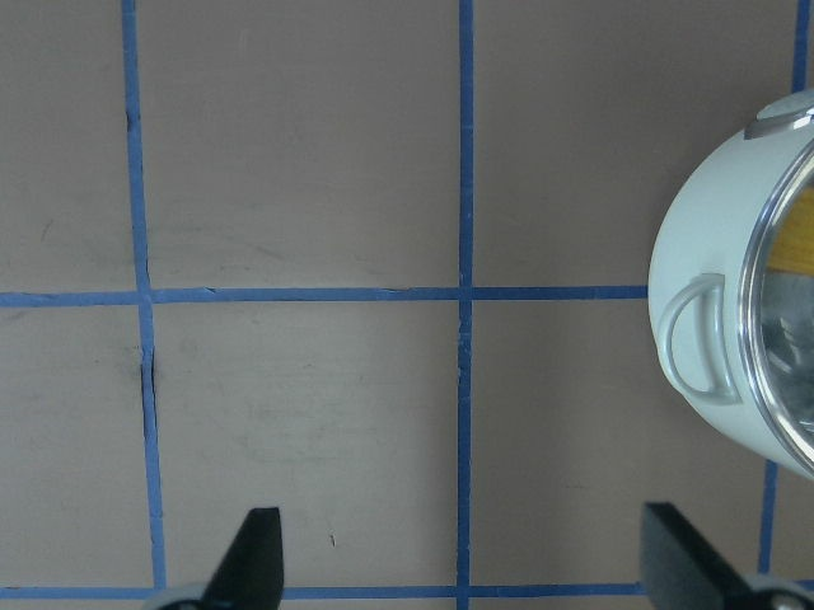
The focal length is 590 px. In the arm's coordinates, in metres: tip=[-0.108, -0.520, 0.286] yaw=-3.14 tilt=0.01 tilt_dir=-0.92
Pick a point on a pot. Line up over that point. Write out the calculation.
Pot: pixel (730, 286)
Spot straight below the gripper: (428, 344)
Error right in the image ≈ 0.159 m
Error up in the image ≈ 0.052 m
Image right, in the arm's axes = (cos(yaw), sin(yaw)) = (cos(-3.14), sin(-3.14)) = (-1.000, -0.002)
Image up, in the arm's axes = (-sin(yaw), cos(yaw)) = (0.002, -1.000)
Move = error right × image right + error up × image up = 0.159 × (-1.000, -0.002) + 0.052 × (0.002, -1.000) = (-0.159, -0.052) m
New position = tip + move = (-0.108, -0.520) + (-0.159, -0.052) = (-0.267, -0.572) m
Distance to move = √((-0.159)² + (-0.052)²) = 0.167 m
Already lined up (within 0.02 m)? 0.167 ≥ 0.02, so no
